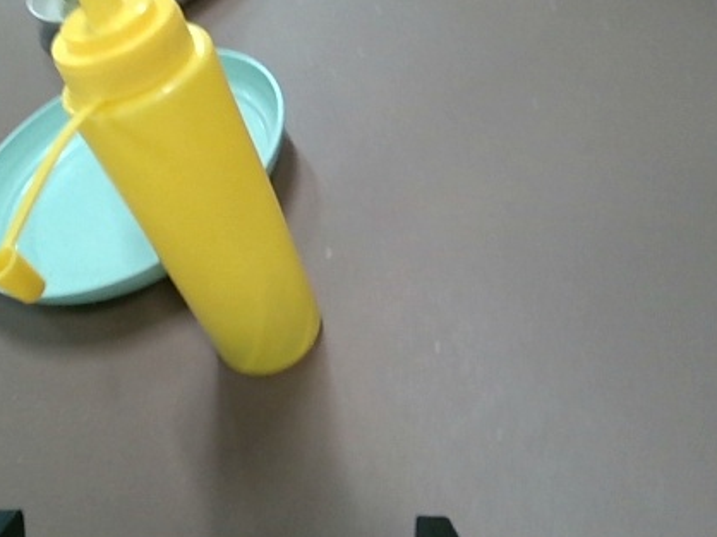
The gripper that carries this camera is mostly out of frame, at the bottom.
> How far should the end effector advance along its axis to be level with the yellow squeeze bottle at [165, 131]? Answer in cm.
3.3
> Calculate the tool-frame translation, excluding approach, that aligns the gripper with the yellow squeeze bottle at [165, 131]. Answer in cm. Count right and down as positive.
-1.8, -10.0
